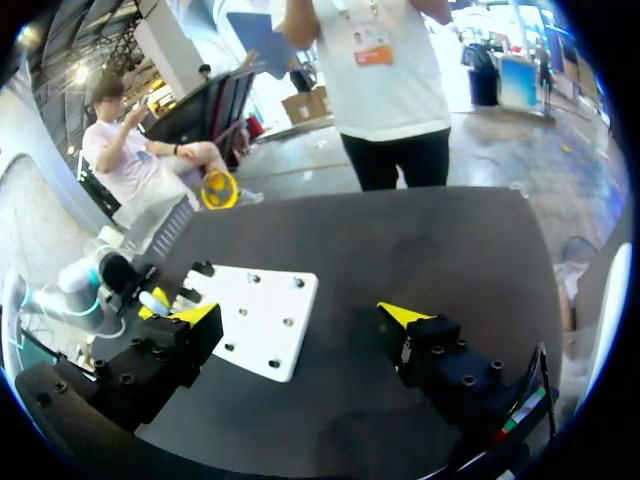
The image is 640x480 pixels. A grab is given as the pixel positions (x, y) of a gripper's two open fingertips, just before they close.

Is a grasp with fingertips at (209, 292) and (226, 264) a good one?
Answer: No

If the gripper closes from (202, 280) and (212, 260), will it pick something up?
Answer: Yes

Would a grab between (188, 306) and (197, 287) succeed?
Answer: Yes

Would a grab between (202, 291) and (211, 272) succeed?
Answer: No

